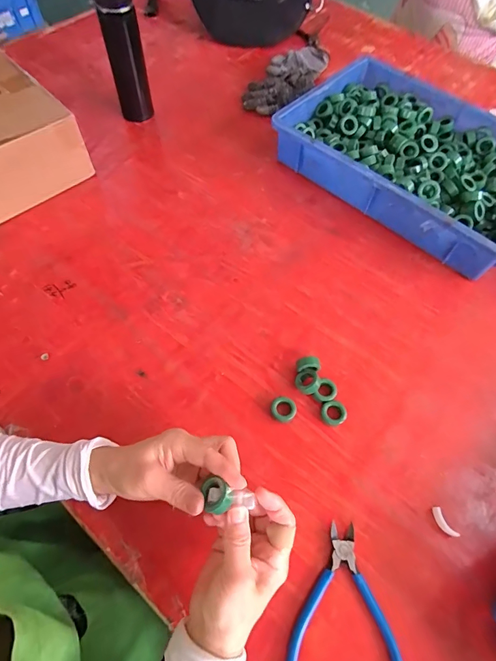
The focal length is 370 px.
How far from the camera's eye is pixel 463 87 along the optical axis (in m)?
0.844

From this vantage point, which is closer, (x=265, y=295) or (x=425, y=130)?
(x=265, y=295)

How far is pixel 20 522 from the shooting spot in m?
0.461

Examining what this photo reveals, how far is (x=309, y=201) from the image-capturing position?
0.649 meters

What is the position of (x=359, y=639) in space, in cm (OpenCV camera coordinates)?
(11.1, 30.6, 35.3)

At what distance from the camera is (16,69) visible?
628 mm

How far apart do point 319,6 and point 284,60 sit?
0.217 m

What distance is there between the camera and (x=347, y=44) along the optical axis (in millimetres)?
917

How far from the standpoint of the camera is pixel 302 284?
1.837 feet

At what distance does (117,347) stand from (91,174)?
0.338 meters

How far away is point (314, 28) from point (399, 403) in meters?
0.986

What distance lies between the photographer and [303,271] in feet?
1.879

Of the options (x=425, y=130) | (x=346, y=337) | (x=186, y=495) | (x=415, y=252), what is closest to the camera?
(x=186, y=495)

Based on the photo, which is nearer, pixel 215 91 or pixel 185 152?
pixel 185 152

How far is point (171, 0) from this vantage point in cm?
93.5

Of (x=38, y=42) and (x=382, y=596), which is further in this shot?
(x=38, y=42)

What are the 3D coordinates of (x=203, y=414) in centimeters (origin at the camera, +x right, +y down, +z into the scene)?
(-5.5, 10.6, 45.9)

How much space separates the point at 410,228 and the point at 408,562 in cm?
46.4

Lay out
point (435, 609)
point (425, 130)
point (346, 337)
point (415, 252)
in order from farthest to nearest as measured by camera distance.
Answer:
1. point (425, 130)
2. point (415, 252)
3. point (346, 337)
4. point (435, 609)

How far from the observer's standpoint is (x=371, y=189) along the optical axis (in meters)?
0.586

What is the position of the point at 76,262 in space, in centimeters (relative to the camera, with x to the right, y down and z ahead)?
(-25.9, -10.1, 57.1)

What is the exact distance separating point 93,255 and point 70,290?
0.067 m

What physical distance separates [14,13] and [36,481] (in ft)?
8.818
